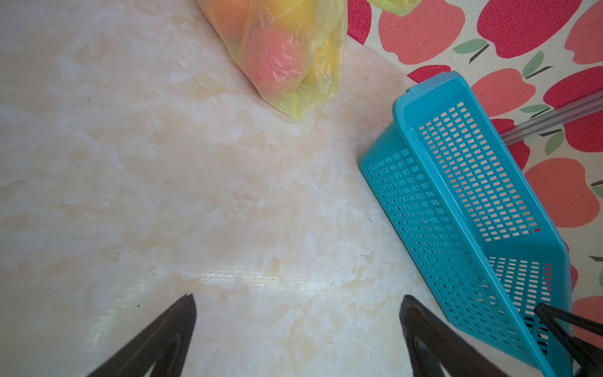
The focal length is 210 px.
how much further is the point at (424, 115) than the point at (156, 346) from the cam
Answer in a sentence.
It's 29.7 centimeters farther away.
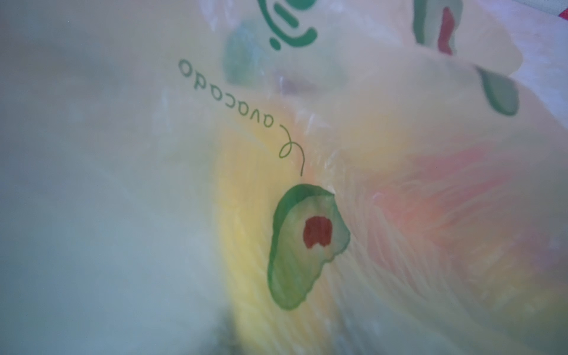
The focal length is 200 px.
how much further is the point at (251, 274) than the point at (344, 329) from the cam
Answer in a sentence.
It's 9.4 centimeters farther away.
